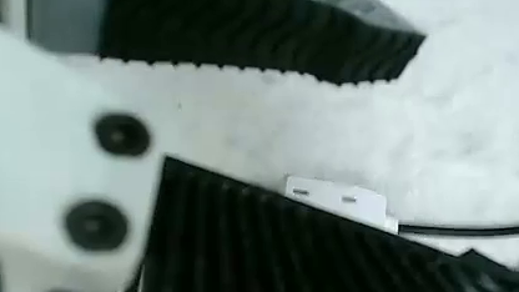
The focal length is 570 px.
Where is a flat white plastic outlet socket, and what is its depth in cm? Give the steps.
Location: (339, 200)
Endpoints: (286, 182), (385, 212)
Apparent size = sqrt((385 - 286)^2 + (212 - 182)^2) = 103 px
Real size: about 4.9 cm
Distance = focal length * real size / apparent size = 570 * 4.9 / 103 = 27.1 cm
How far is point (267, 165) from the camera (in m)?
0.275
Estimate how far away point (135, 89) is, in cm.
28.3
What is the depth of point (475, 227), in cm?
27.1
